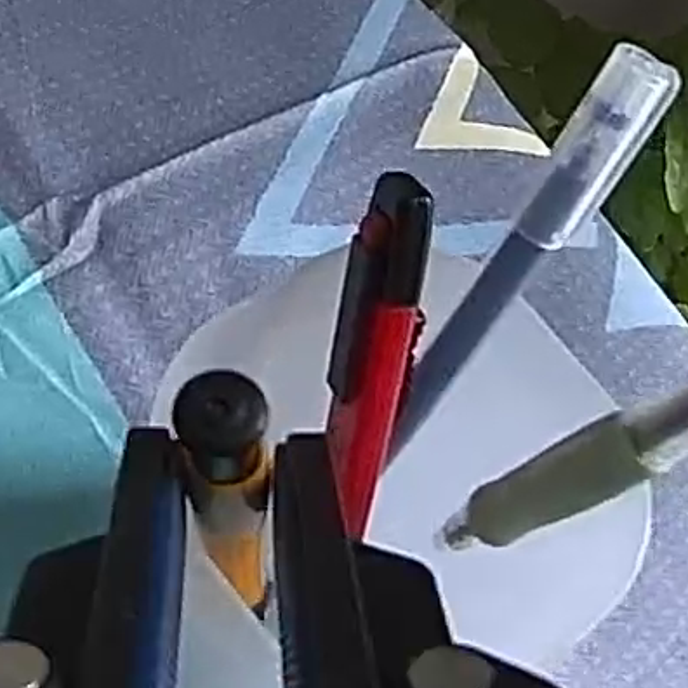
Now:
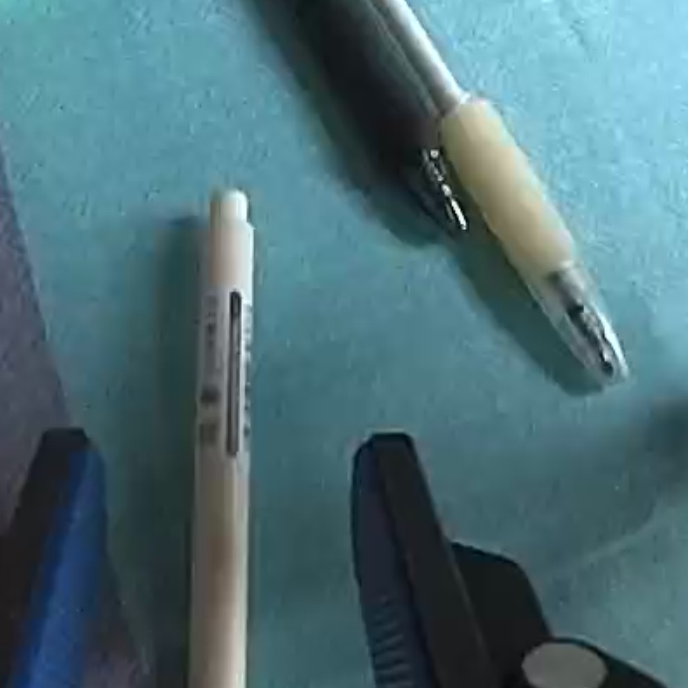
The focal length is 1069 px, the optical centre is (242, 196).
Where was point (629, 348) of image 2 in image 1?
out of view
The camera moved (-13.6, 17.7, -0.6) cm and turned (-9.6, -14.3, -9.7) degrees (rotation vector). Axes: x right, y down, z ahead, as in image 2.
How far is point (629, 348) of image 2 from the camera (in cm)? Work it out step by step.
Match in image 1: out of view, so can't triangulate
Depth by eye ≈ 15.8 cm
